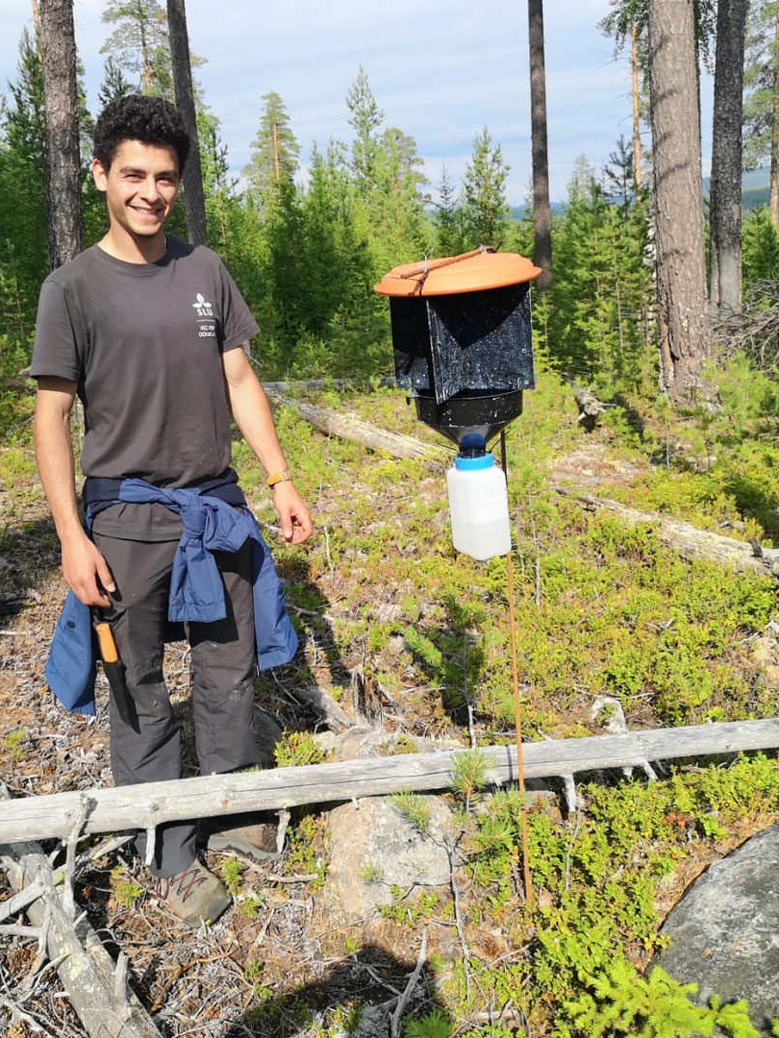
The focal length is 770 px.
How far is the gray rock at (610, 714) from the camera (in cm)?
360.7
